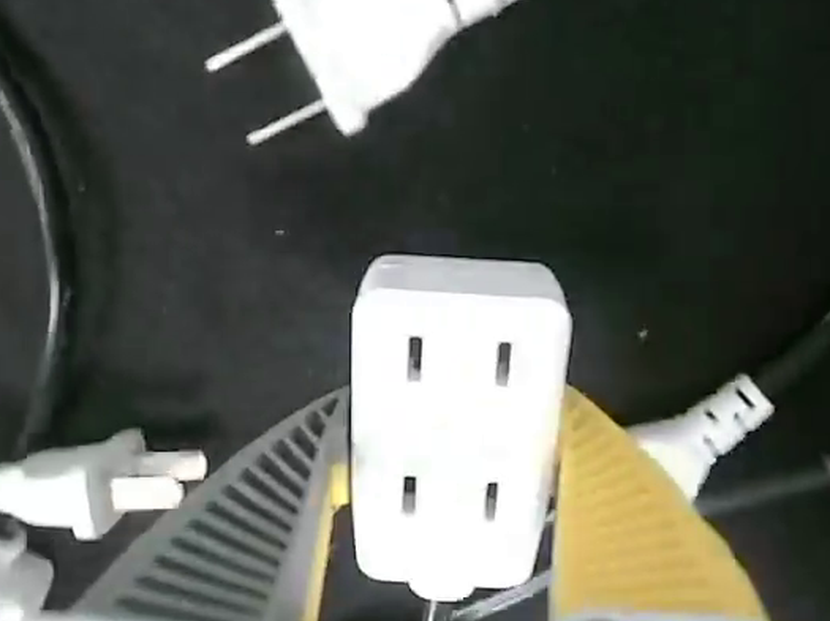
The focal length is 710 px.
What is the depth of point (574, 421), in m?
0.116
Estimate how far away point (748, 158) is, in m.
0.131
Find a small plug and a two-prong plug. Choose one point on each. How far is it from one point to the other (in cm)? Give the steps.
Small plug: at (67, 481), depth ≈ 13.5 cm
Two-prong plug: at (383, 38), depth ≈ 11.5 cm
Difference in the image plane ≈ 9.7 cm
Depth difference = 13.5 − 11.5 = 2.0 cm
Straight-line distance = √(difference in the image plane² + depth difference²) = √(9.7² + 2.0²) = 9.9 cm
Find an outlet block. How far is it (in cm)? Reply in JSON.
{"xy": [462, 433], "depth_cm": 11.0}
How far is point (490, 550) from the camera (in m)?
0.119
